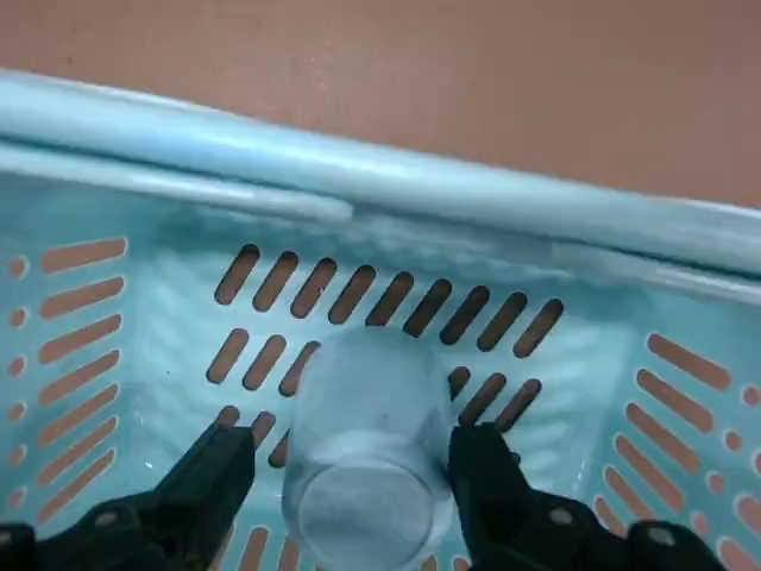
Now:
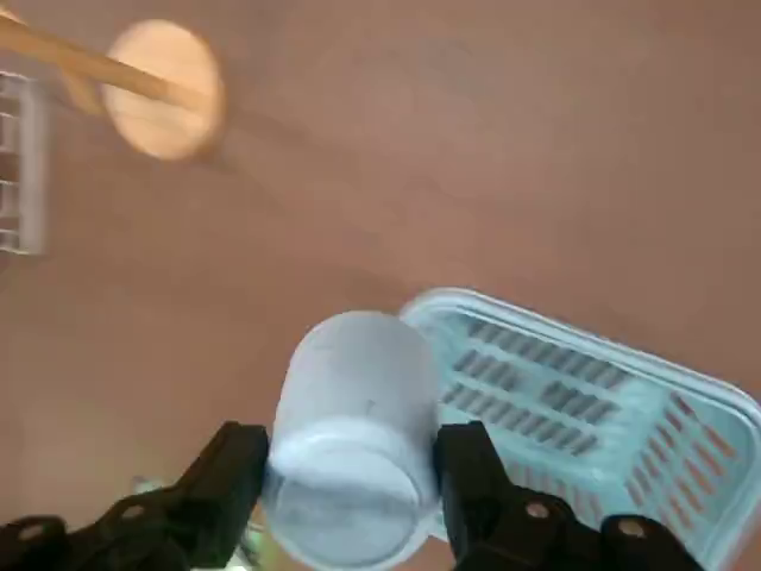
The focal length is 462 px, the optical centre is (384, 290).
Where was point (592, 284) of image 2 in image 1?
[457, 135]
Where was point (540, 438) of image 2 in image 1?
hidden
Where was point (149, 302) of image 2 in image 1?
out of view
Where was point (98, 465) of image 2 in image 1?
out of view
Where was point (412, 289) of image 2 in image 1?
hidden
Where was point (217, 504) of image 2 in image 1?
on the gripper
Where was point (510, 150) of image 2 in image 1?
out of view
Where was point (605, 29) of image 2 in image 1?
out of view
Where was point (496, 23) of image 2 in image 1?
out of view
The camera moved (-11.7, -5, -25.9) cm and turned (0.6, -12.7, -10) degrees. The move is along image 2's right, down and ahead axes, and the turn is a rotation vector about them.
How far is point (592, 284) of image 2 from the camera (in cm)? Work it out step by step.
In image 1: (457, 135)
Lens distortion: small
Corrected for the turn = (457, 135) rotated by (-0.6, 12.7, 10) degrees = (595, 155)
Parallax in y = 155 - 284 = -129 px
Pixels from centre = 155 - 290 = -135 px
Depth = (focal length × move down - pixels from centre × move ahead) / parallax = (462 × (-5) - (-135) × (-25.9)) / (-129) = (-2310 - 3496.5) / (-129) = -5806.5 / (-129) = 45.0 cm
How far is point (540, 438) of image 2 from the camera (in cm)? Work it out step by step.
In image 1: hidden, so can't triangulate
Depth by eye ≈ 48.5 cm
